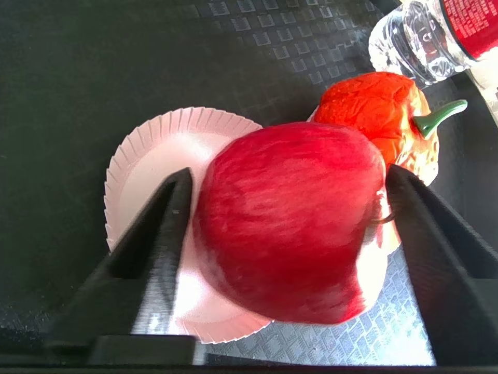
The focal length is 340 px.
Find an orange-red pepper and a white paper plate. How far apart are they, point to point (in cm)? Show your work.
Orange-red pepper: pixel (375, 103), depth ~ 17.2 cm
White paper plate: pixel (179, 141), depth ~ 15.8 cm
Offset across the image ~ 9.9 cm
Depth offset = 17.2 - 15.8 = 1.4 cm
Total distance = sqrt(offset across the image**2 + depth offset**2) = sqrt(9.9**2 + 1.4**2) = 10.0 cm
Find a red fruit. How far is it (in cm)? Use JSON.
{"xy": [273, 279], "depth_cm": 9.8}
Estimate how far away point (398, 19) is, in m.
0.254
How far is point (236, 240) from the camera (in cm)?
9.8
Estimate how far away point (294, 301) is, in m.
0.100
